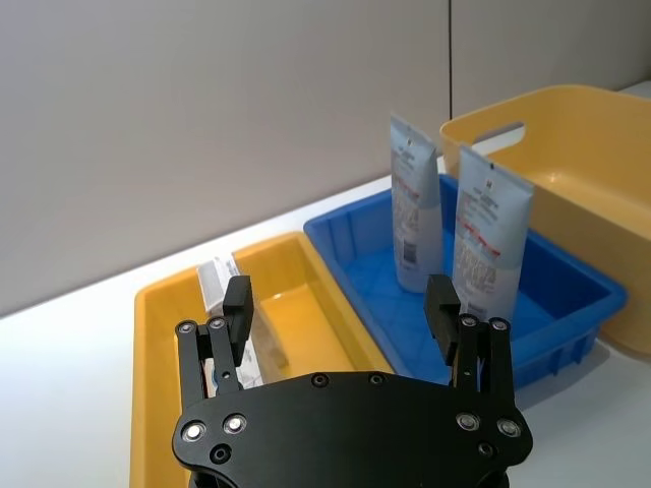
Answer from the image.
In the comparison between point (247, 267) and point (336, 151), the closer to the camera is point (247, 267).
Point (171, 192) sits 499 mm from the camera.
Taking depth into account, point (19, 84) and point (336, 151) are 365 mm apart.
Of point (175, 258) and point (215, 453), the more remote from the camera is point (175, 258).
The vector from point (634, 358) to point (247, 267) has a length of 359 mm.
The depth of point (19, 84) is 370 mm.
